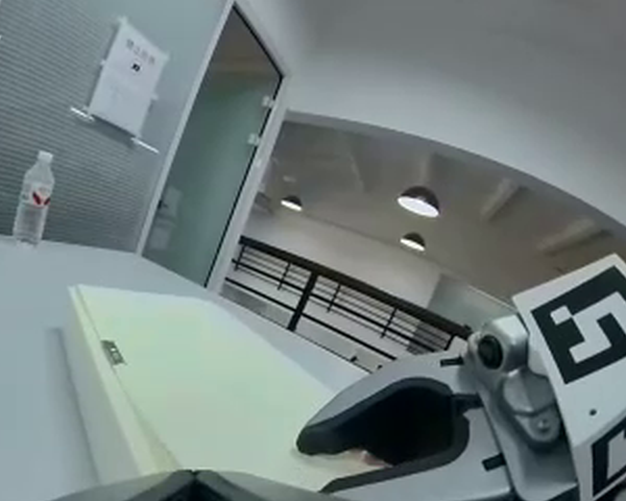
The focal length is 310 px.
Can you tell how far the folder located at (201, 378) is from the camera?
around 22 cm
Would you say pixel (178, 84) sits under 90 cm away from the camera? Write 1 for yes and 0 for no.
0
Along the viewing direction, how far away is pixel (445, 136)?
around 229 cm
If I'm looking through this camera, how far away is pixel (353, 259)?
around 598 cm
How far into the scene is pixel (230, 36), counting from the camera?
around 189 cm
